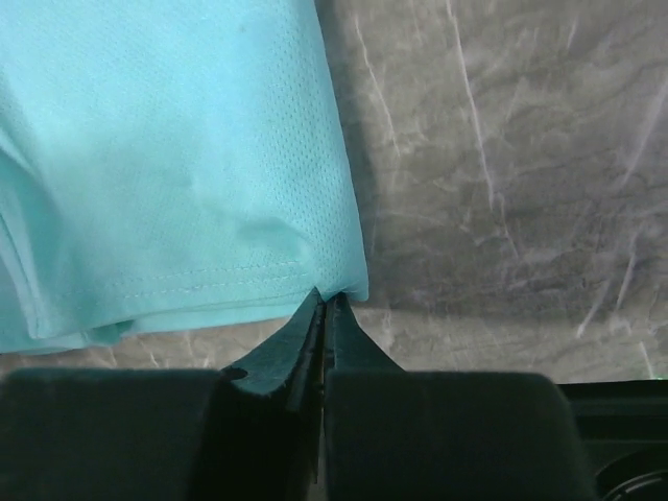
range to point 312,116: 11.4cm
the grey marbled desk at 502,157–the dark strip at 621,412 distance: 11.3cm
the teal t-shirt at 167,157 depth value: 13.5cm
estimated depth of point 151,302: 16.3cm
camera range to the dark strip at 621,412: 15.3cm
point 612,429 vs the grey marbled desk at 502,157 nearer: The grey marbled desk at 502,157
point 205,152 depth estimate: 13.1cm
